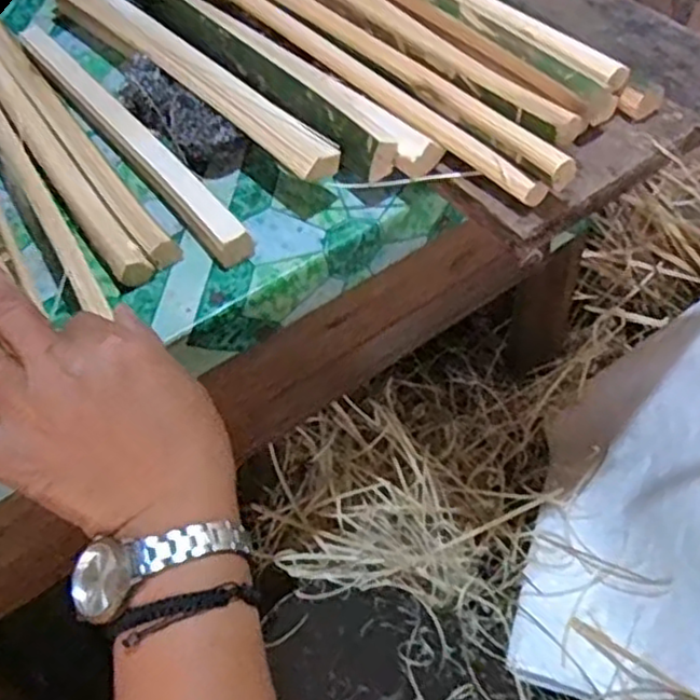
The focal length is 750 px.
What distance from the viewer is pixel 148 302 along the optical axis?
15.97 inches

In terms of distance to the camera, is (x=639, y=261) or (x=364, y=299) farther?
(x=639, y=261)

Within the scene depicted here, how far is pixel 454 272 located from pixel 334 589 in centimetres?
23.9

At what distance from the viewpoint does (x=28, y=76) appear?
1.683 ft

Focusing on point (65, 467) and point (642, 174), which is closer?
point (65, 467)

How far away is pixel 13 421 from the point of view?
29.6 cm

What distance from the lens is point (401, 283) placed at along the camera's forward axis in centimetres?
48.2

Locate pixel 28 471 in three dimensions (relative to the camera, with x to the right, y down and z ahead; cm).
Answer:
(-12.8, 4.8, 29.9)

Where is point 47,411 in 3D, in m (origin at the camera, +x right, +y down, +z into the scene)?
(-0.119, 0.024, 0.297)

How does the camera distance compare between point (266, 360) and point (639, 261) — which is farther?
point (639, 261)

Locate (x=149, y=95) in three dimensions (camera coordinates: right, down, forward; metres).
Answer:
(-0.127, -0.162, 0.477)

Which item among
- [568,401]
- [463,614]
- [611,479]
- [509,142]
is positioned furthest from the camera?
[568,401]

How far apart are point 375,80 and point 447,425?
0.36 m

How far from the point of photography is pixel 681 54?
18.73 inches

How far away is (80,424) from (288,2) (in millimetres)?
346

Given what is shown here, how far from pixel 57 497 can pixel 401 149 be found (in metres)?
0.25

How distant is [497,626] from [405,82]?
1.232 ft

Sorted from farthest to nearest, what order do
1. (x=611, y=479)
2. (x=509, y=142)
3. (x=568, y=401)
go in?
1. (x=568, y=401)
2. (x=611, y=479)
3. (x=509, y=142)

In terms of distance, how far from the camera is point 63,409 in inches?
11.75

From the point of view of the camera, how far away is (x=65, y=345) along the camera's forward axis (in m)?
0.30

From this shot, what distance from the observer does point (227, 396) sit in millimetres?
452

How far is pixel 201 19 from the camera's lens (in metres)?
0.50

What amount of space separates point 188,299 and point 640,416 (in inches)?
16.40
